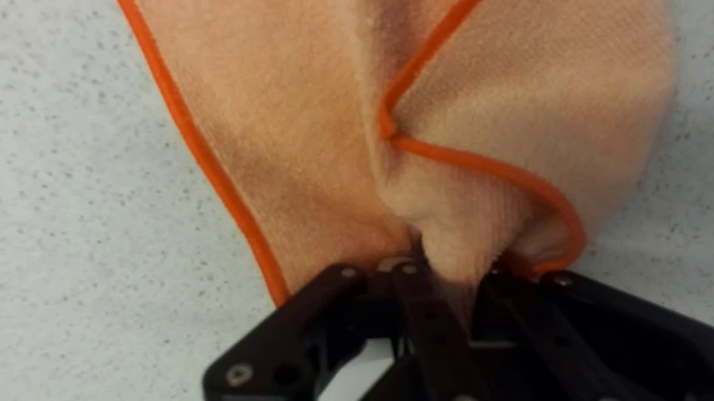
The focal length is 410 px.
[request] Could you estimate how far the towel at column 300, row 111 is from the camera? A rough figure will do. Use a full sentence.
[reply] The range from the camera to the towel at column 300, row 111 is 5 inches.
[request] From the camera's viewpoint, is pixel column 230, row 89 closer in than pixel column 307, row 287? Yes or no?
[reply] no
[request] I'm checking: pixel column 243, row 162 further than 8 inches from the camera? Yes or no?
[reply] no
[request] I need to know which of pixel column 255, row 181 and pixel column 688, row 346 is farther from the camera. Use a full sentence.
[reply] In this photo, of pixel column 255, row 181 and pixel column 688, row 346, the more distant one is pixel column 255, row 181.
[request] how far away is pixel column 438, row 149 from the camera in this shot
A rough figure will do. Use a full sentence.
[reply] In camera coordinates, pixel column 438, row 149 has a depth of 5 inches.
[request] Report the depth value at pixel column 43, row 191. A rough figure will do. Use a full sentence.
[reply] Relative to the camera, pixel column 43, row 191 sits at a depth of 7 inches.
